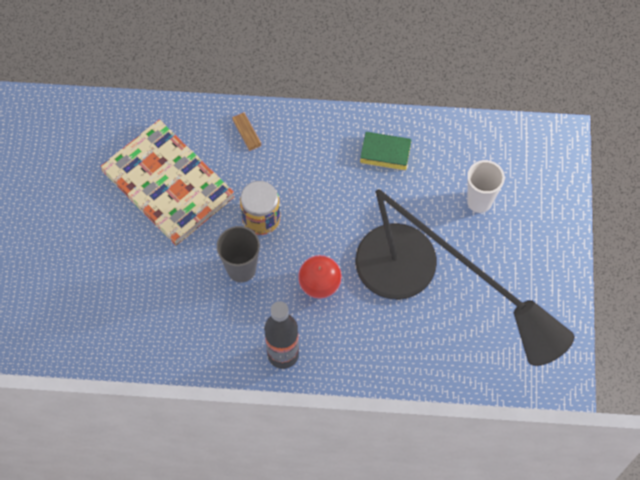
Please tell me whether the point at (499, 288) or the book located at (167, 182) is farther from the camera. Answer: the book located at (167, 182)
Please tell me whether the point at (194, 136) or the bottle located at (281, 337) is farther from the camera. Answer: the point at (194, 136)
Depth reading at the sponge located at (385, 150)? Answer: 8.3 feet
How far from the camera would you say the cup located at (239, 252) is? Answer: 8.1 feet
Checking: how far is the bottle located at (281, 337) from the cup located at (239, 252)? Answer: 0.9 feet
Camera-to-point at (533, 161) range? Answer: 8.4 feet
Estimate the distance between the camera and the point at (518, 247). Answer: 8.1 feet
